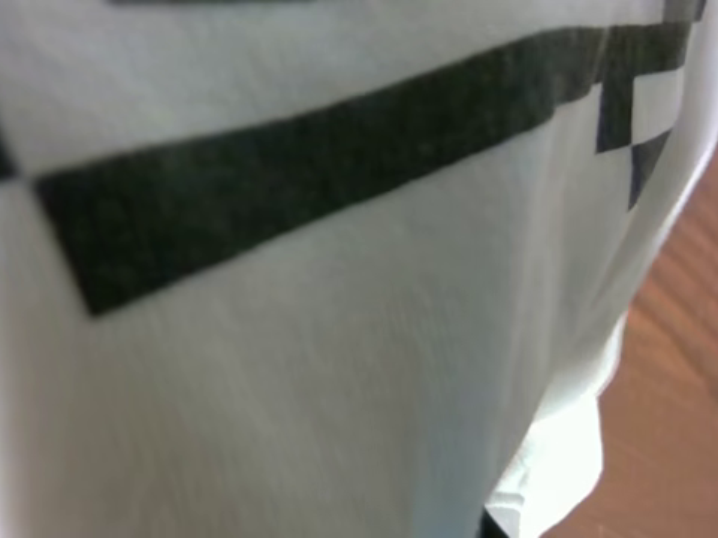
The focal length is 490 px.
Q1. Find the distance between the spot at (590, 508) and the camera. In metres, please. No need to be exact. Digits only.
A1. 0.23

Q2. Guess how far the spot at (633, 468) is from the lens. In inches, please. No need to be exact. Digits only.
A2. 9

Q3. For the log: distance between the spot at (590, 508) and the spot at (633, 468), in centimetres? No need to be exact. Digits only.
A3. 3

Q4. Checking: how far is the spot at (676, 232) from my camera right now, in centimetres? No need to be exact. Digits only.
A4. 22

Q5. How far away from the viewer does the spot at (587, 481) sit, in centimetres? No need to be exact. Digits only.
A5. 22

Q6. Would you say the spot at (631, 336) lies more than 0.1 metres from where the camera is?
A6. Yes

